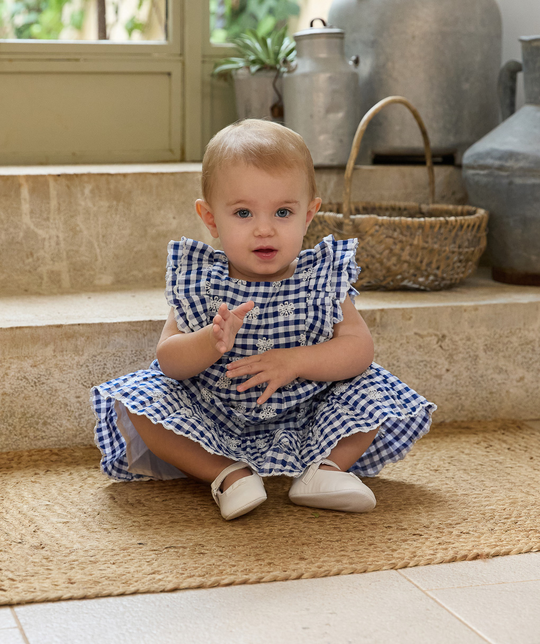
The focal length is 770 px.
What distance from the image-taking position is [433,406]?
125 cm

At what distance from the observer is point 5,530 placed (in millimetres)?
1089

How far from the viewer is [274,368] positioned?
1.17 metres

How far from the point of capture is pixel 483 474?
1343 millimetres

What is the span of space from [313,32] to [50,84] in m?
0.77

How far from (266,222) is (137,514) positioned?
0.48m

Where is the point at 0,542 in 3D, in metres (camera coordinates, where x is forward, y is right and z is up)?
(1.05, -0.37, -0.30)

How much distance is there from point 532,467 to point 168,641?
802 millimetres

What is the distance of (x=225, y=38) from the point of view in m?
2.49

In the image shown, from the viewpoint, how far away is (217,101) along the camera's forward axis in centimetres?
240

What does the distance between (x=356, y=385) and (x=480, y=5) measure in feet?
4.53

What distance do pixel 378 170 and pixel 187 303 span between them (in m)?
1.01

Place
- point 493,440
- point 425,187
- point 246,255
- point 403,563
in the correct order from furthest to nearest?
point 425,187 > point 493,440 > point 246,255 > point 403,563

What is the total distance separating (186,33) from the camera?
2318mm

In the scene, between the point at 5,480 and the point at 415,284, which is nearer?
the point at 5,480

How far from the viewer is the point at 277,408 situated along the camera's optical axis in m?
1.24

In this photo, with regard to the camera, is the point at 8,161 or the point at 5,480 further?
the point at 8,161

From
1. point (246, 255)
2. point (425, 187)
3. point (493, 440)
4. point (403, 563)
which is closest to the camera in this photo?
point (403, 563)

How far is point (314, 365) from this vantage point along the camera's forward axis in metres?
1.20

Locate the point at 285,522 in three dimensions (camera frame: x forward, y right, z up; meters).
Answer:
(1.13, 0.02, -0.29)

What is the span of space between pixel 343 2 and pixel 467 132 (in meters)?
0.52

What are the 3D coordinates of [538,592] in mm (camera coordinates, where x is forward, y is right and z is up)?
(952, 331, -334)

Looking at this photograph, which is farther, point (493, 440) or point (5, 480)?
point (493, 440)
